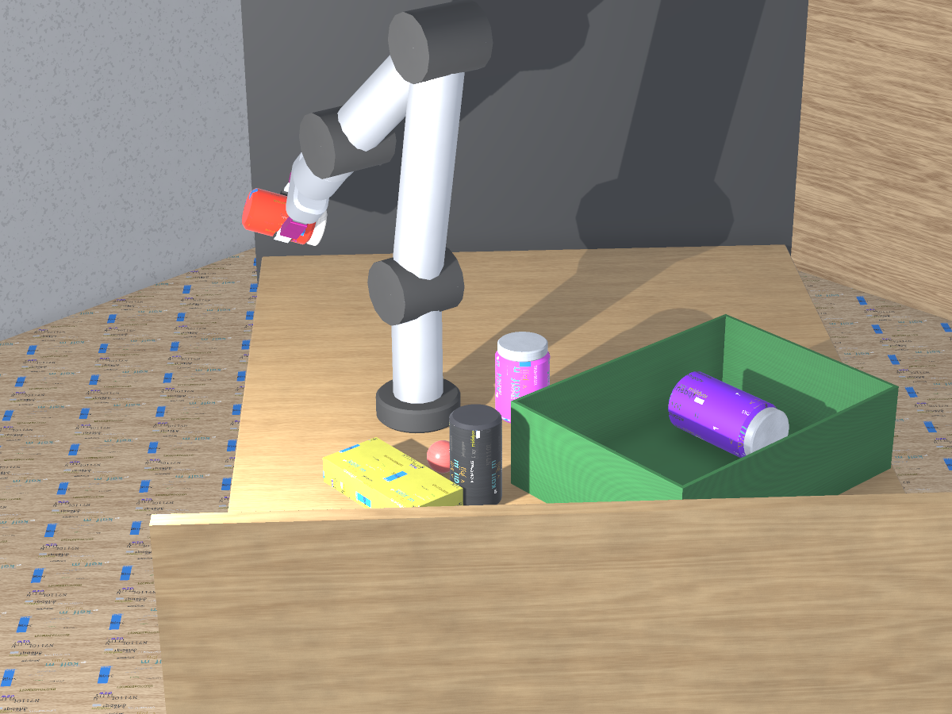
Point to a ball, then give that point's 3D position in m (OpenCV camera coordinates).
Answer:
[439, 456], at (-0.047, 0.129, 2.557)

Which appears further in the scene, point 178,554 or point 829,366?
point 829,366

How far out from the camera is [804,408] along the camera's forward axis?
267.0 centimetres

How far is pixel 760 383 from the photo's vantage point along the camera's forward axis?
8.924 ft

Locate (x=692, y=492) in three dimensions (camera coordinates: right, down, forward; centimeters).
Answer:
(25.5, 15.9, 231.6)

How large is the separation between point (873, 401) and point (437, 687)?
85.6cm

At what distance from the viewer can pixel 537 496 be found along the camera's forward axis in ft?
8.270

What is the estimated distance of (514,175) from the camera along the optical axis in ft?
10.503

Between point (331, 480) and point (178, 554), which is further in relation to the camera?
point (331, 480)

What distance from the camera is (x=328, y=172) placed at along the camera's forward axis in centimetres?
260.2

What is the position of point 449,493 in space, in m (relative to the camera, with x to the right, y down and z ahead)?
(-0.033, 0.171, 2.461)

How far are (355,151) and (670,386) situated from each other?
0.538 meters

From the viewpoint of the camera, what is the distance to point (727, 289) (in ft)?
10.203

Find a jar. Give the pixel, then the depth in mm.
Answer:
(725, 415), 2578 mm

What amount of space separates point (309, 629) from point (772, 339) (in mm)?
1028

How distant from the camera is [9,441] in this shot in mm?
4631

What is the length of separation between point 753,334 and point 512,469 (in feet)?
1.338

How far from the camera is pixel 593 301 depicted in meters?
3.075

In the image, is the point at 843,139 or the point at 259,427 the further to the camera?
the point at 843,139
